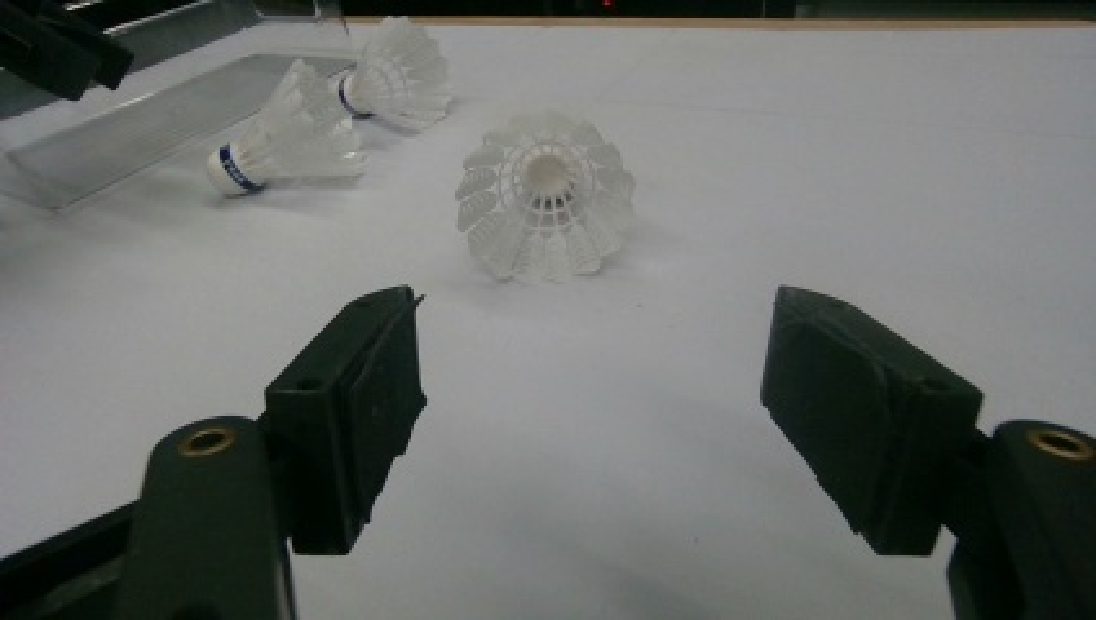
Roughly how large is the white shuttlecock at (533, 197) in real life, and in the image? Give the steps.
Physical size ~ 6.4 cm
Edge pixels: (456, 197), (629, 197)
Size in pixels = 629 - 456 = 173 px
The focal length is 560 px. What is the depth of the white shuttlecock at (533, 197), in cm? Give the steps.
Depth = focal length * physical size / size in pixels = 560 * 6.4 / 173 = 20.7 cm
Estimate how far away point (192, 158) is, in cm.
35.8
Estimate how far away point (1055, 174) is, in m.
0.234
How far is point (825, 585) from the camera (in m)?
0.122
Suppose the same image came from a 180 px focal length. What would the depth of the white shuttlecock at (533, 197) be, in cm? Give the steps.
Depth = focal length * physical size / size in pixels = 180 * 6.4 / 173 = 6.7 cm
